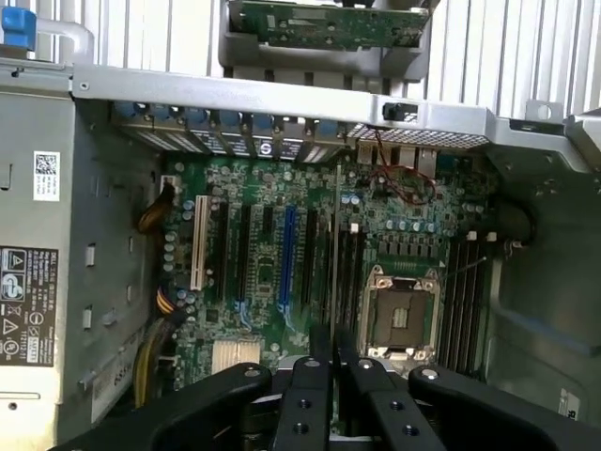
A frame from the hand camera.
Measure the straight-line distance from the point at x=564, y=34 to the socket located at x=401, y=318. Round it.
35 cm.
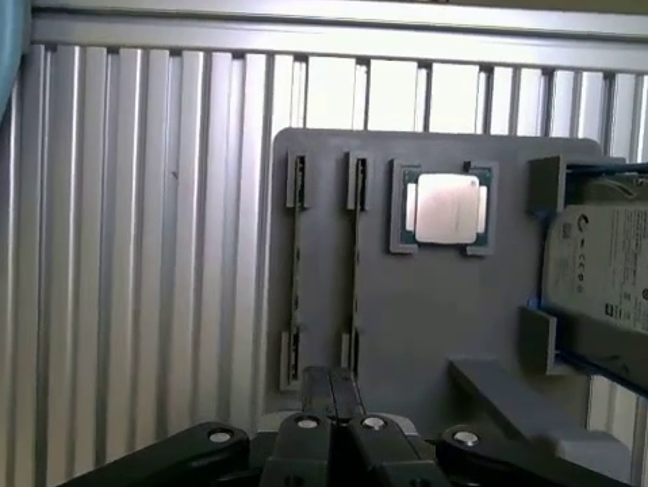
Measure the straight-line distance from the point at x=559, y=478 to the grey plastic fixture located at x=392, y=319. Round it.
25 cm.
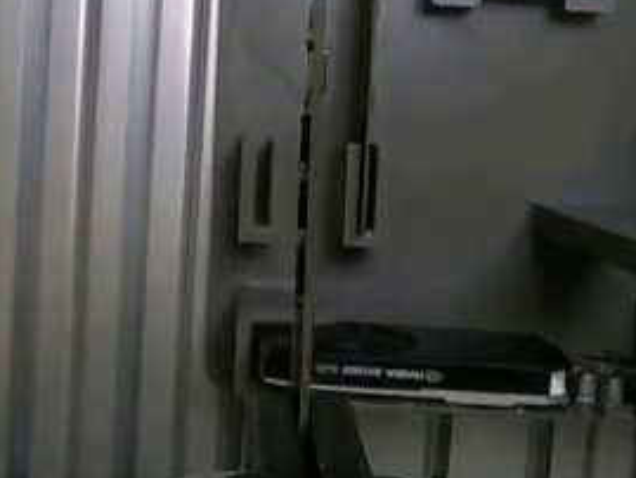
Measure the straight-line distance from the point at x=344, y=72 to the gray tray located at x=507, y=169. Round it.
7 cm.
